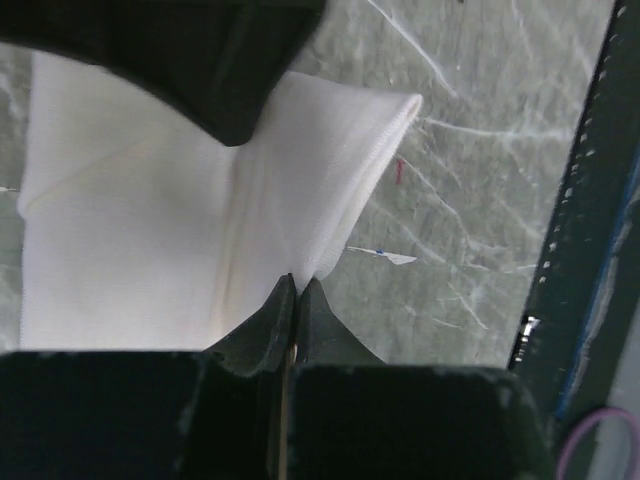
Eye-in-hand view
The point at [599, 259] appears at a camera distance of 29 centimeters.
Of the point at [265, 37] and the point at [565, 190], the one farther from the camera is the point at [565, 190].
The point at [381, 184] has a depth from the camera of 22 centimeters.
